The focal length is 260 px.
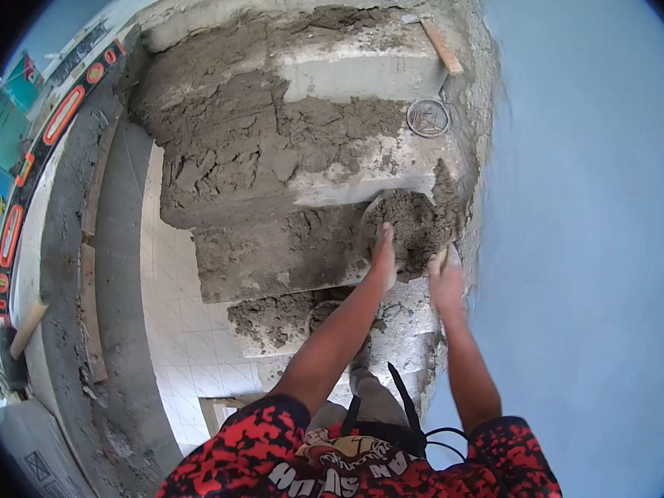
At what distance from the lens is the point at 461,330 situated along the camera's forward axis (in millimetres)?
399

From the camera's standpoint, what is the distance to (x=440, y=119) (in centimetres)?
63.5

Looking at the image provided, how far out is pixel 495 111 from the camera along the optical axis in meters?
0.417

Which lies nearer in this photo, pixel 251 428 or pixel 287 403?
pixel 251 428

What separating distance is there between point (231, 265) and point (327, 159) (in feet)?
1.618

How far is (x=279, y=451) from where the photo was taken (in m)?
0.199

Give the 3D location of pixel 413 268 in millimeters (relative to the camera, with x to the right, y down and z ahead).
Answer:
(222, 52, 675)

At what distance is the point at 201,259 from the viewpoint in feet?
2.812

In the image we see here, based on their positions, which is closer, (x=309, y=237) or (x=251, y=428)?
(x=251, y=428)

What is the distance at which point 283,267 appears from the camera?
0.850 metres

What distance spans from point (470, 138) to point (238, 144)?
618 mm

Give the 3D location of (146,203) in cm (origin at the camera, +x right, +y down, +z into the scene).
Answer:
(-279.6, -70.7, 306.1)

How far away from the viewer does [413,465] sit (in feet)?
0.686

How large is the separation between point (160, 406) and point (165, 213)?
529 mm

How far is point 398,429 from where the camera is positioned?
453mm

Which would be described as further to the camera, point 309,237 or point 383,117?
point 309,237

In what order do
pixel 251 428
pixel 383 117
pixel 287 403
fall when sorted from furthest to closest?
pixel 383 117, pixel 287 403, pixel 251 428

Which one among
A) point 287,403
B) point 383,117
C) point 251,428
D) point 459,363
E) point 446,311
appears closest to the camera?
point 251,428

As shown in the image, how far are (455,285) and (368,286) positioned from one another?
0.536 feet

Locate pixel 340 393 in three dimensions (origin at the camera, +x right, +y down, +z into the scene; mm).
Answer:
(38, 850, 1341)

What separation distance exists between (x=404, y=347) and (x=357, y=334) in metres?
0.970

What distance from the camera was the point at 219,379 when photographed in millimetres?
2971

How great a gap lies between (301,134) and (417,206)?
357 millimetres
